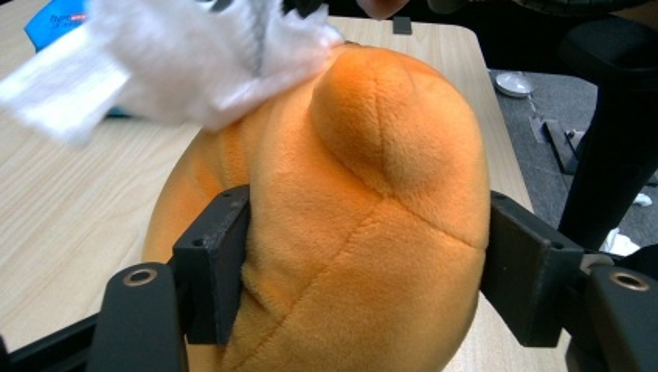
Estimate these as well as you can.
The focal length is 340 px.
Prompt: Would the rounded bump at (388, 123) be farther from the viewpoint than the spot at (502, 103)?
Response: no

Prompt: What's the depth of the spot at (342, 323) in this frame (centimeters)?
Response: Its depth is about 7.0 cm.

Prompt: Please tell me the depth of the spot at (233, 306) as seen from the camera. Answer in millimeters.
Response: Depth: 76 mm.

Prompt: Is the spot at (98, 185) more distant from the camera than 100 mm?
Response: yes

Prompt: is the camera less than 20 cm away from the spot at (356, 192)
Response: yes

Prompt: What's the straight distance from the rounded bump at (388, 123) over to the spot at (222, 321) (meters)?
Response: It comes to 0.053 m.

